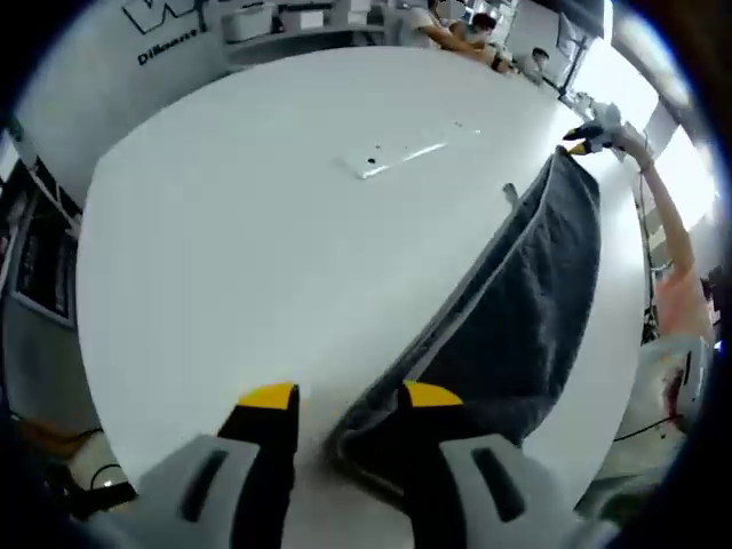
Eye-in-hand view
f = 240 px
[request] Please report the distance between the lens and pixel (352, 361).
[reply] 18.4 cm
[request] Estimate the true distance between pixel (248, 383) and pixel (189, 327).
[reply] 8.1 cm
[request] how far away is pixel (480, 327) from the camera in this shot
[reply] 17.7 cm
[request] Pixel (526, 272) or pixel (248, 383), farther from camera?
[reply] Pixel (526, 272)
